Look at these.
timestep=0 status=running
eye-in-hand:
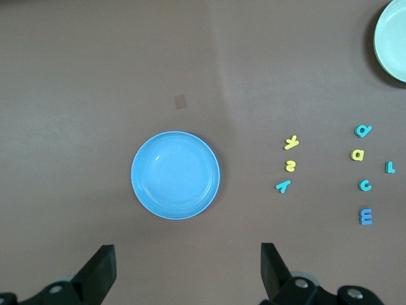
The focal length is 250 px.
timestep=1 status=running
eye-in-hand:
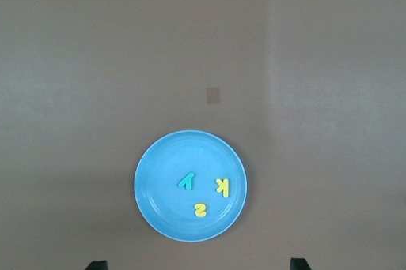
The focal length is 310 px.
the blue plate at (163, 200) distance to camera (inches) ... 22
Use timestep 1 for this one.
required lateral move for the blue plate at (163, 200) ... left
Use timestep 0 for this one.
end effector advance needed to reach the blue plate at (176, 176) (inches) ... 16
